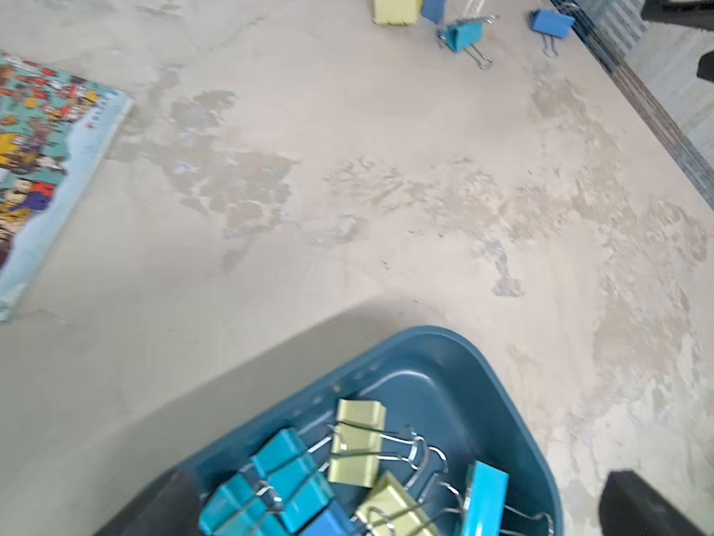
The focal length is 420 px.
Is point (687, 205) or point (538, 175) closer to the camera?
point (538, 175)

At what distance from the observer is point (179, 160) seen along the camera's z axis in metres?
0.370

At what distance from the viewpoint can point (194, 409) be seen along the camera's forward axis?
0.307 meters

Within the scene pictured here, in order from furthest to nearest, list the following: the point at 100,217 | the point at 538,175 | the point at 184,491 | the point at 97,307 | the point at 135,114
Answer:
the point at 538,175, the point at 135,114, the point at 100,217, the point at 97,307, the point at 184,491

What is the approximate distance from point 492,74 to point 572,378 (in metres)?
0.333

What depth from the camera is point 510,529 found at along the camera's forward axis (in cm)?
29.4

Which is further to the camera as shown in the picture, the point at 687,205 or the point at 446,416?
the point at 687,205

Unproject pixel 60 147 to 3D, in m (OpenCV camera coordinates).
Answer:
(-0.222, -0.087, 0.348)

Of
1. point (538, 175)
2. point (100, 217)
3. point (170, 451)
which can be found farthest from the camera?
point (538, 175)

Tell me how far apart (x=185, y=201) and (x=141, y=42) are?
161 millimetres

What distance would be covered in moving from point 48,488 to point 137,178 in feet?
0.674

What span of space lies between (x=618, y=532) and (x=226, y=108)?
401mm

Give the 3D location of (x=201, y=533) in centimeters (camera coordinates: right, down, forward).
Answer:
(-9.1, 14.9, 27.5)

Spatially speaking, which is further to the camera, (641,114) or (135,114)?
(641,114)

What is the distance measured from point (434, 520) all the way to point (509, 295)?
0.185 m

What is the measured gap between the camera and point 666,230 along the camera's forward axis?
0.448 m

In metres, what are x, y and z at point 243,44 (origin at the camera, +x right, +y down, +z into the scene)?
(-0.109, -0.207, 0.426)

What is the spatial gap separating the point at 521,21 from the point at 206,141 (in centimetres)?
42.9

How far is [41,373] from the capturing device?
0.989ft

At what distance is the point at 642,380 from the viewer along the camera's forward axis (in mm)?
374

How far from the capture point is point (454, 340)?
28.9 centimetres

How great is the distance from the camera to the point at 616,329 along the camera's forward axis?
389 millimetres

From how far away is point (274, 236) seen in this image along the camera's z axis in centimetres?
36.2
